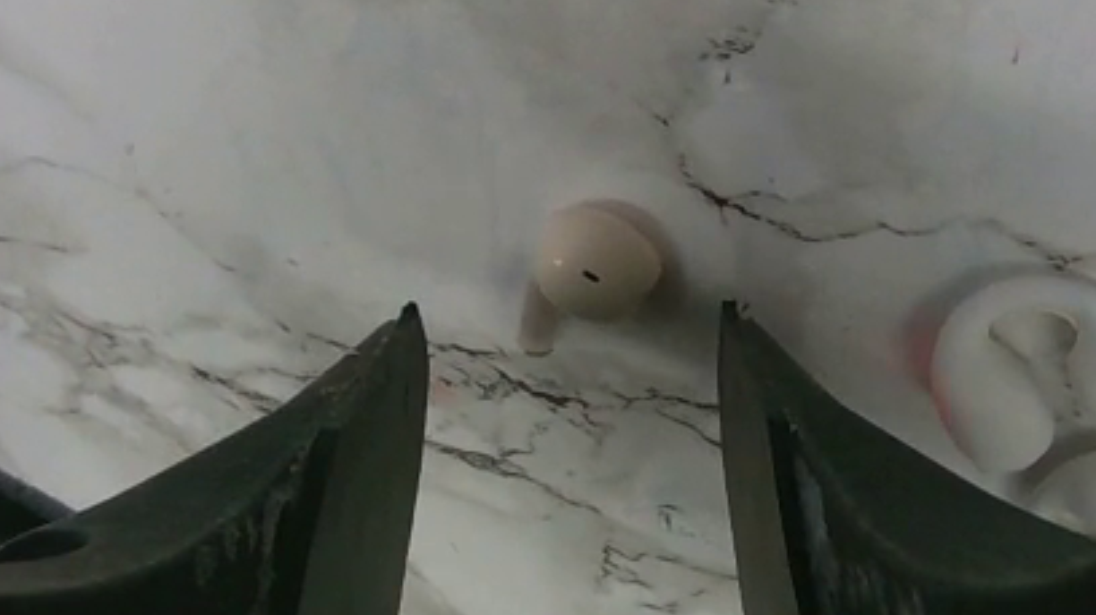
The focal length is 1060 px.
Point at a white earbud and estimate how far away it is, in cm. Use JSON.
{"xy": [597, 264], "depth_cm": 15.0}
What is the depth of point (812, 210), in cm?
14.0
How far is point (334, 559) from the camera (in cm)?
9.9
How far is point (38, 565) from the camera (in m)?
0.068
